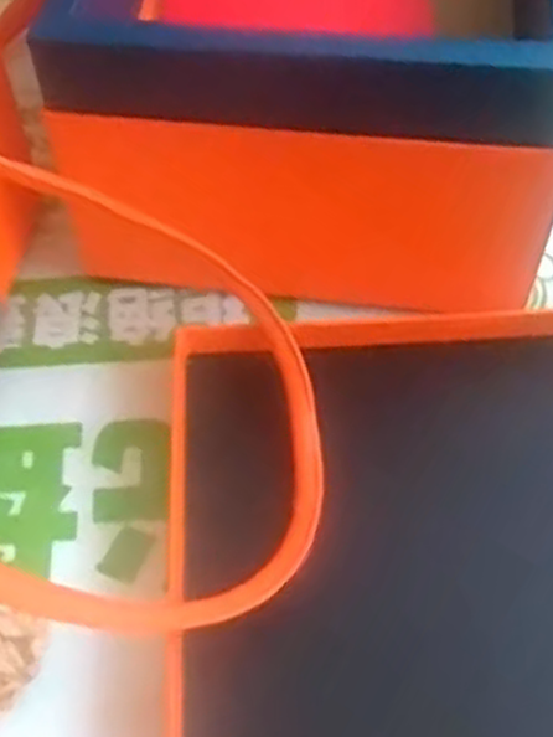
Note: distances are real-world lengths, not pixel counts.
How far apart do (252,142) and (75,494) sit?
18.5cm

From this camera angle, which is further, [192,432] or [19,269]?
[19,269]

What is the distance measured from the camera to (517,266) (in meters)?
0.461

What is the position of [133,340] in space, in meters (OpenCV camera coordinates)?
(-0.076, -0.015, 0.503)

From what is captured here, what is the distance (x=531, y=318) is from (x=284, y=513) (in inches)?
6.04

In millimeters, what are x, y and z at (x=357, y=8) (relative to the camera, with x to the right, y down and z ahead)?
(44, -194, 502)

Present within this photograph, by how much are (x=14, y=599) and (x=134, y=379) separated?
17.0cm

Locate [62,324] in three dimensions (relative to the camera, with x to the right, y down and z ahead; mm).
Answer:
(-115, -24, 508)

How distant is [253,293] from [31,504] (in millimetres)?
144

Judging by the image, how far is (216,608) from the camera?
0.386 m

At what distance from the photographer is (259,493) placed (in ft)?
1.439

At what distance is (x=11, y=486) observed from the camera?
0.456m

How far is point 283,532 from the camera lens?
42.7cm

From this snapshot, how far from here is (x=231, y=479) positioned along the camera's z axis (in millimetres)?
443

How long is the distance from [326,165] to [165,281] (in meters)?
0.119

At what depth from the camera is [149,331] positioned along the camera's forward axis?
504 millimetres

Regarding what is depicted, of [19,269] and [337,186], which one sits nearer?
[337,186]

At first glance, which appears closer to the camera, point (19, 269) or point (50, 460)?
point (50, 460)

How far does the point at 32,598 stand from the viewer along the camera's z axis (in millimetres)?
338

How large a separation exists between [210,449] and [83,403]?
0.075 meters

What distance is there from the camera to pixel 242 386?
468 millimetres
